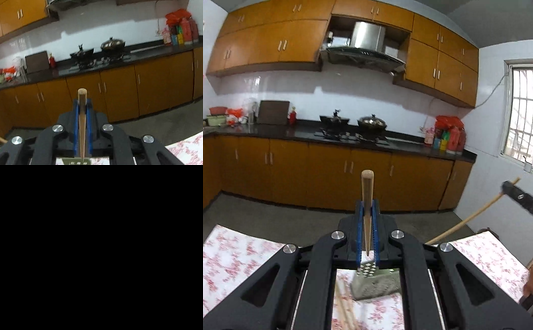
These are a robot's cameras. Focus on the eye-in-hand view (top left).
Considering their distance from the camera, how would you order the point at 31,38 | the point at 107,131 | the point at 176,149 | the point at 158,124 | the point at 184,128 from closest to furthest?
1. the point at 107,131
2. the point at 176,149
3. the point at 184,128
4. the point at 158,124
5. the point at 31,38

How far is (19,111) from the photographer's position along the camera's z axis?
159.7 cm

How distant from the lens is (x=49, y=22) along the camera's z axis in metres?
1.720

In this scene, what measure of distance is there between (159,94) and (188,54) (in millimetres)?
598

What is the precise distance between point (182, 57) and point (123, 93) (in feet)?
2.691

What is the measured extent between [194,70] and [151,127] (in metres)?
0.862

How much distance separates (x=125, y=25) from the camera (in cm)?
175.7

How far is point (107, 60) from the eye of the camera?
4.996ft

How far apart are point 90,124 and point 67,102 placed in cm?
149.6

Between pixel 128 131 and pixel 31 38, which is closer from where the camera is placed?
pixel 128 131

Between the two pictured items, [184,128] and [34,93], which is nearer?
[184,128]

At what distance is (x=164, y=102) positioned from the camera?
1.506 m

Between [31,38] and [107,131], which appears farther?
[31,38]

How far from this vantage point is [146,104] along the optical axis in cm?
151.3

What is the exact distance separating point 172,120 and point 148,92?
480mm

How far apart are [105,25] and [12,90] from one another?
5.238ft

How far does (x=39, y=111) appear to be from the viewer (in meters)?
1.577

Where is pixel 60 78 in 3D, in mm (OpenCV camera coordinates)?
(-460, -42, 1422)

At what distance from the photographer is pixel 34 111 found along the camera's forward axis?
1.583m

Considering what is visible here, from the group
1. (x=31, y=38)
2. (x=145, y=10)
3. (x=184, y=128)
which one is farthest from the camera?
(x=31, y=38)

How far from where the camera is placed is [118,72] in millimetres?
1394

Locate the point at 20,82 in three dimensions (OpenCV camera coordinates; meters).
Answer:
(-1.062, 0.022, 1.497)

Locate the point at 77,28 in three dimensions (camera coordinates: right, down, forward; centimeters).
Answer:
(-34.1, -78.0, 178.7)
